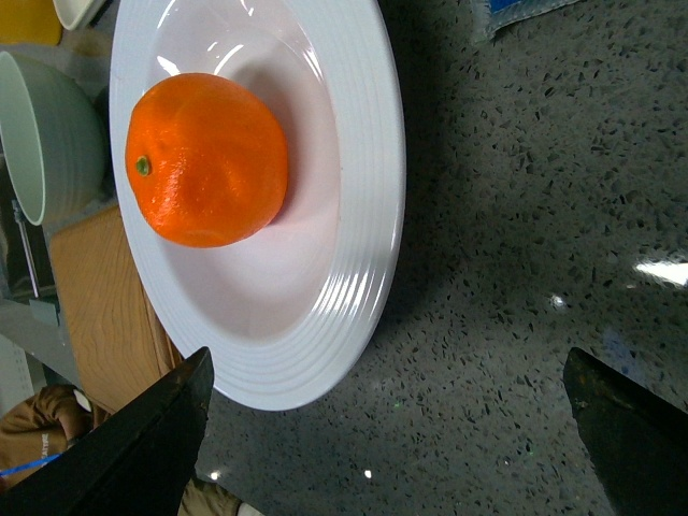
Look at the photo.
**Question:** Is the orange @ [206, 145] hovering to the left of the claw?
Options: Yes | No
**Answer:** Yes

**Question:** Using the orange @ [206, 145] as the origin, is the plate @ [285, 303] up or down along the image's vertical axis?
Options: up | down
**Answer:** down

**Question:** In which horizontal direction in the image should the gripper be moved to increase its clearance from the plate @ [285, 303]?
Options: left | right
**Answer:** right

